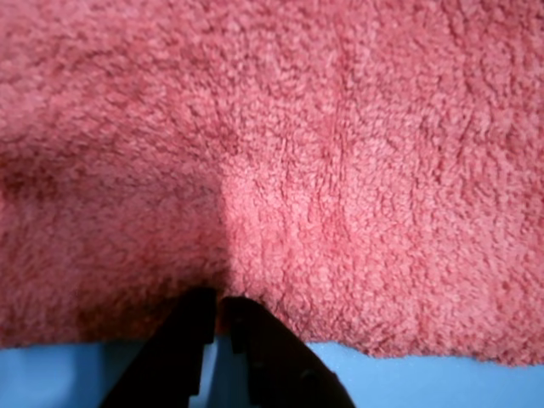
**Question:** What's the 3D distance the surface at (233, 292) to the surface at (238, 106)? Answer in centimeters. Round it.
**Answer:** 4 centimeters.

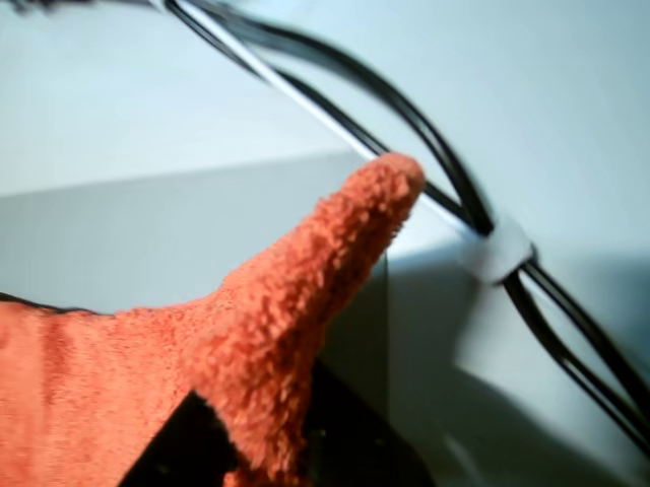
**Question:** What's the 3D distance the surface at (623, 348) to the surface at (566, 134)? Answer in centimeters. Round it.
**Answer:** 6 centimeters.

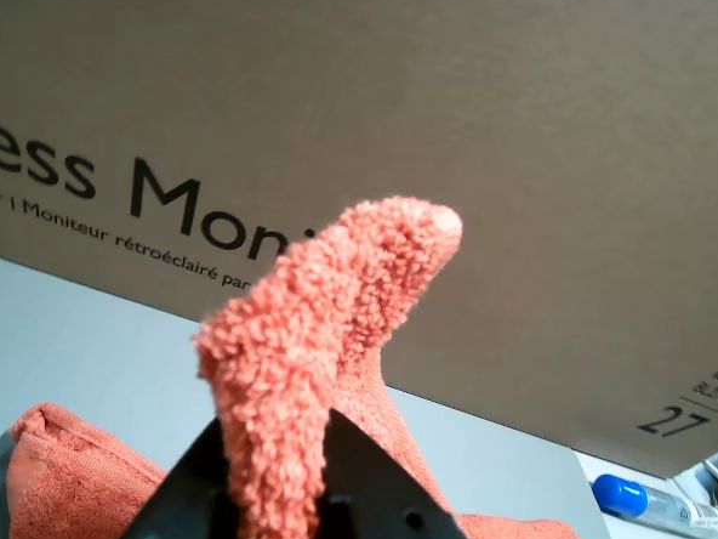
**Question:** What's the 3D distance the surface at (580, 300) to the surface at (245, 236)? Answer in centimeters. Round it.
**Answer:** 20 centimeters.

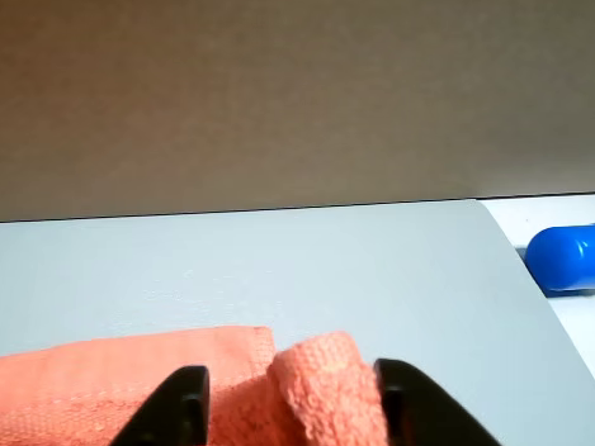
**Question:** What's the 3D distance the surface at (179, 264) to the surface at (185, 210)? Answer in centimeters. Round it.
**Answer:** 2 centimeters.

